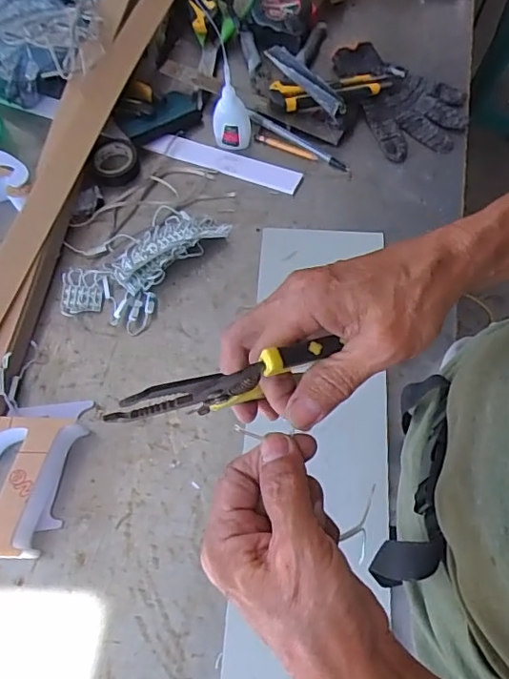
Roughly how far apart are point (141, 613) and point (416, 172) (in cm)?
56.3

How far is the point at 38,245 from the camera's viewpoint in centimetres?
59.2

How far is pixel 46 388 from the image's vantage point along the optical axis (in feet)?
1.809

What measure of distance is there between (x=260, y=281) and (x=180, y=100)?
0.289 meters

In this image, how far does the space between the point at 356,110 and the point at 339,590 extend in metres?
0.602

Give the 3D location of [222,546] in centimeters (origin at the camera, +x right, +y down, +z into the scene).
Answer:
(-1.6, 10.1, 26.0)

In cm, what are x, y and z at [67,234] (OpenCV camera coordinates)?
(-21.8, -12.3, 62.0)

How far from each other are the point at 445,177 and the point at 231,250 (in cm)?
27.7

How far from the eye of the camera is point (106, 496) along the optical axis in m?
0.505

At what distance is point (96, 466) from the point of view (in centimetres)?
51.9

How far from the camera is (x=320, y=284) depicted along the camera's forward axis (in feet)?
0.867

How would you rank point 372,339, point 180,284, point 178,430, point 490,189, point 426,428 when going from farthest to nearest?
point 490,189 → point 180,284 → point 178,430 → point 426,428 → point 372,339

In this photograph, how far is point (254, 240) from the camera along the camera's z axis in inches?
24.14

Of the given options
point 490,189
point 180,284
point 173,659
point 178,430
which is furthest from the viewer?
point 490,189

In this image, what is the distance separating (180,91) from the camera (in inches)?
28.96

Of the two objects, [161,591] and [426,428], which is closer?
[426,428]

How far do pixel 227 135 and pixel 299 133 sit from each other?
92 mm

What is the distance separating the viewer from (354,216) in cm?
61.6

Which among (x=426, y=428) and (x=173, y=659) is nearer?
(x=426, y=428)

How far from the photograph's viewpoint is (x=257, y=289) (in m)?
0.590

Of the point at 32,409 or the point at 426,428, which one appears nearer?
the point at 426,428

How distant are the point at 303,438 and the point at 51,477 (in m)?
0.296

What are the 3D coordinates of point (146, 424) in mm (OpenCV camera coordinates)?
(-108, 85, 532)
